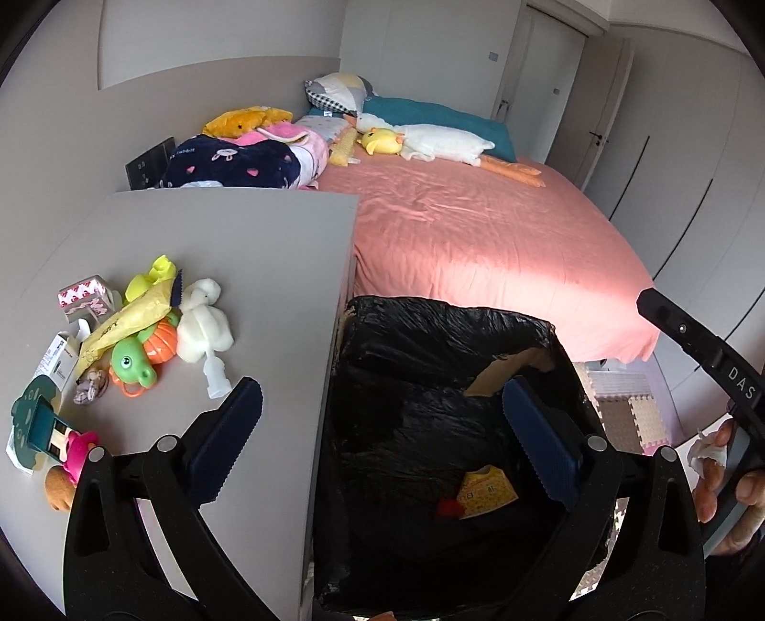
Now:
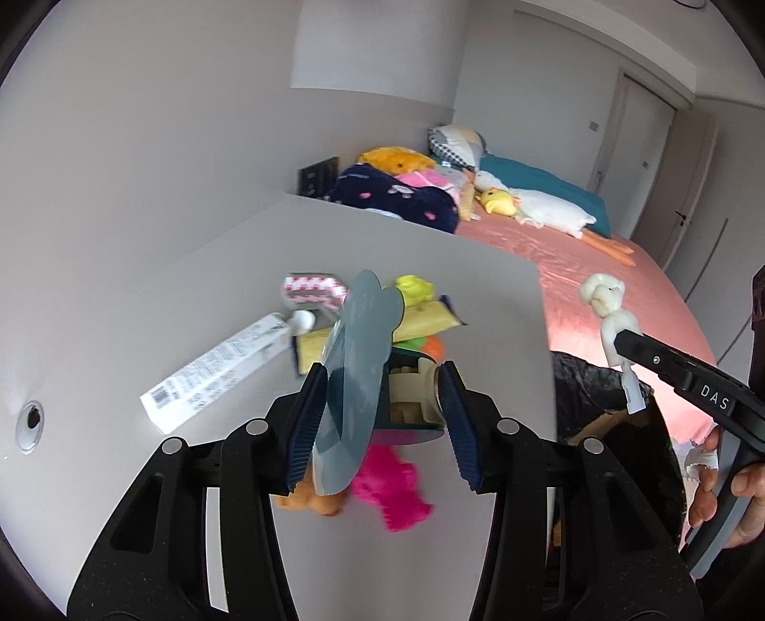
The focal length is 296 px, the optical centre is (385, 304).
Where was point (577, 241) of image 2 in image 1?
[474, 168]
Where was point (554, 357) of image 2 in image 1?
[395, 304]
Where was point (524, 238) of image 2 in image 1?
[409, 173]
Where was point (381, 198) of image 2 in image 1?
[205, 168]
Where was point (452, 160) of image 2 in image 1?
[332, 108]
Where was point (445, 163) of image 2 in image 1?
[326, 112]
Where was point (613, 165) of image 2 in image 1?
[520, 94]
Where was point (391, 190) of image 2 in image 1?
[214, 156]
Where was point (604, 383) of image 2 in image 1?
[479, 326]
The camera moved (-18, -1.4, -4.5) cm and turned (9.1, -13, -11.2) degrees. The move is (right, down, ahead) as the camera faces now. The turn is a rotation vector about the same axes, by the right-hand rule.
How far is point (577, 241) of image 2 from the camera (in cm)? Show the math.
In image 1: (474, 168)
Lens distortion: too large to triangulate
Depth ~ 138.3 cm
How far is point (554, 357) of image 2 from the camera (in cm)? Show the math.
In image 1: (395, 304)
Lens distortion: too large to triangulate
Depth ~ 41.8 cm
